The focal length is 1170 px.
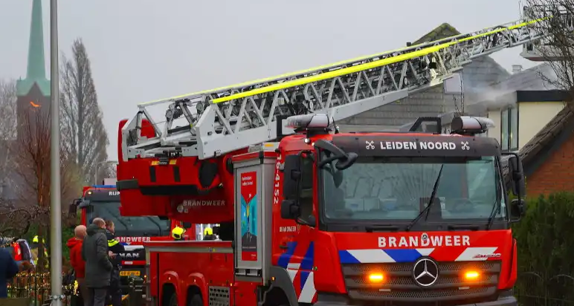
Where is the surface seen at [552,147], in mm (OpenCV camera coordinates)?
(7082, -152, 30876)

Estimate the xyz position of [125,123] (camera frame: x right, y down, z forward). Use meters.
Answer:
(-2.47, -0.45, 17.98)

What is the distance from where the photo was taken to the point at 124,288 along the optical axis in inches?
1054

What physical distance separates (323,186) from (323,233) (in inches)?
21.0

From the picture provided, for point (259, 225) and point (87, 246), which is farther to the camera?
point (87, 246)

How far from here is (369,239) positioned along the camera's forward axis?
12.6 meters

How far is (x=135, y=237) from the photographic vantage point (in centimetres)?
2979

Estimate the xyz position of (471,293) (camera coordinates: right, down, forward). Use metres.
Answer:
(2.06, 1.57, 12.94)

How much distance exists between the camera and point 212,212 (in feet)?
53.4

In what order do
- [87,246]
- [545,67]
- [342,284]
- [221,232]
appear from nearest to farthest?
1. [342,284]
2. [221,232]
3. [87,246]
4. [545,67]

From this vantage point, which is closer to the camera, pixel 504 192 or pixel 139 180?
pixel 504 192

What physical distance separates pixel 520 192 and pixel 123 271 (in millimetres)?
15402

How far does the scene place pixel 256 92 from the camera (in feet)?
64.7

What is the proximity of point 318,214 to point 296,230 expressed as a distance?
1.81 ft

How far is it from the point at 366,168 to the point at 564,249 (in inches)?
338

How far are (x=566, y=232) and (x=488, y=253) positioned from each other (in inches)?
314

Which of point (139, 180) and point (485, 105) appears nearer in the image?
point (139, 180)

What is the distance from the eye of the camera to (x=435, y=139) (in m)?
13.3

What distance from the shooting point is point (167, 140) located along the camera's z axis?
17285 mm

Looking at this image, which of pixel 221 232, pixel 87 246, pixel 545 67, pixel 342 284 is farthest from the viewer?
pixel 545 67

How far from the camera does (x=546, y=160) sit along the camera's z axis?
31.0 metres

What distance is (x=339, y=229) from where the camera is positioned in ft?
41.3

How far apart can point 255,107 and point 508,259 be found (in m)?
7.28
